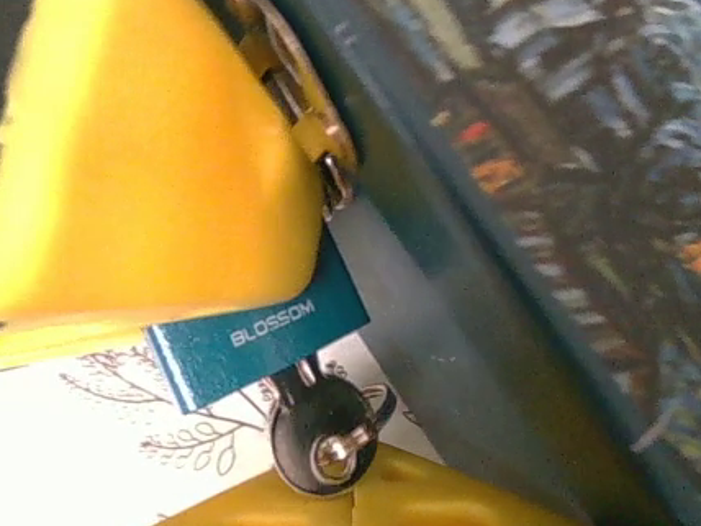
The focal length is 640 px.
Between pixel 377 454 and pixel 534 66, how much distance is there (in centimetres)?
5.6

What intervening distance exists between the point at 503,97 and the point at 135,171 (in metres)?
0.029

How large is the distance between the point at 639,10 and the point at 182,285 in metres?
0.045

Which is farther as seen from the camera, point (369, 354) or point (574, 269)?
point (369, 354)

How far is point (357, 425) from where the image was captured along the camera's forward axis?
7.4 centimetres

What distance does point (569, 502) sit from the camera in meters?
0.070

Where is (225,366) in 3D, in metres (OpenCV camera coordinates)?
(-0.013, 0.010, 0.065)

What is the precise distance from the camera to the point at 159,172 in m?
0.051

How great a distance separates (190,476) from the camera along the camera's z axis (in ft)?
0.367

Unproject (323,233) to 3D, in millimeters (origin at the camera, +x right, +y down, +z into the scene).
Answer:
(-3, -3, 74)

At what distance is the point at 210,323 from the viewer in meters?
0.065

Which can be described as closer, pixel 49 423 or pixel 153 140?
pixel 153 140

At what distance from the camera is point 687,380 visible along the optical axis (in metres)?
0.049

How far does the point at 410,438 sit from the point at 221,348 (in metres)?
0.062

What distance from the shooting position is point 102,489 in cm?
10.9

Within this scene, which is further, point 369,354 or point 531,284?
point 369,354

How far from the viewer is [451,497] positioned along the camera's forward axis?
7.5 centimetres

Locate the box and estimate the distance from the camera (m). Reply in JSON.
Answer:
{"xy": [633, 131], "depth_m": 0.051}
